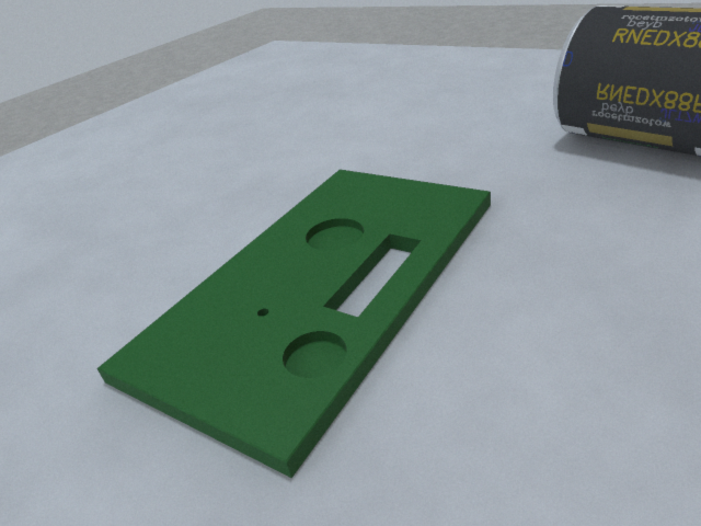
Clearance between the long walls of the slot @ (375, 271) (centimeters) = 2
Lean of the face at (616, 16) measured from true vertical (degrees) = 73
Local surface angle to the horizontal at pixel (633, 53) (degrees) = 52
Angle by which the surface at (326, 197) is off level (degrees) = 0
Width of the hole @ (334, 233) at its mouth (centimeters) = 3
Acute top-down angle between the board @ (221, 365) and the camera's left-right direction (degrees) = 58
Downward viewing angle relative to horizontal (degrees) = 35
